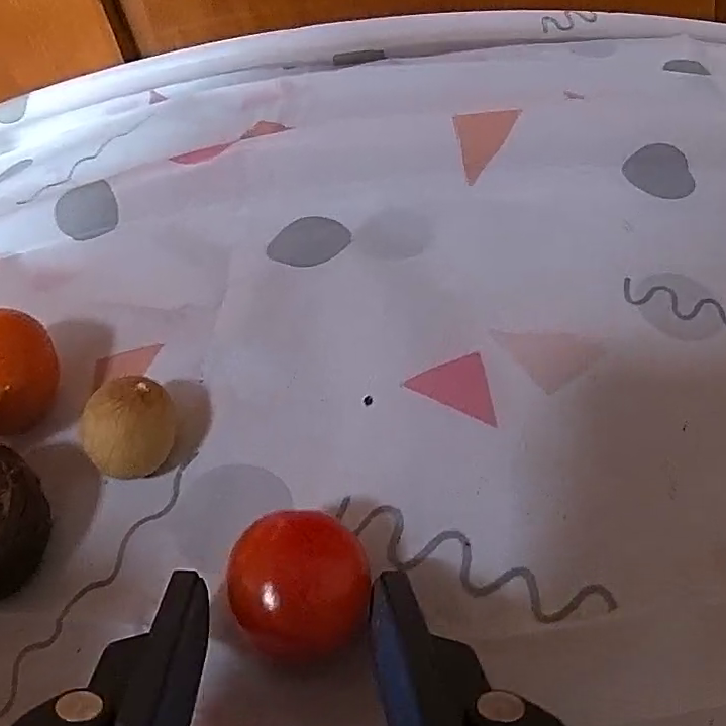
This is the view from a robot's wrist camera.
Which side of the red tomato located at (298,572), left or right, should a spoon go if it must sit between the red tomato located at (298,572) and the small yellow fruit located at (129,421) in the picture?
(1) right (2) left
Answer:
2
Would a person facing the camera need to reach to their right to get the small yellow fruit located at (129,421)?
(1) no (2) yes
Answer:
2
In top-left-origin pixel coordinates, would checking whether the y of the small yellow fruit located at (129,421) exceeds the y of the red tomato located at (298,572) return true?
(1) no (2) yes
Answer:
1
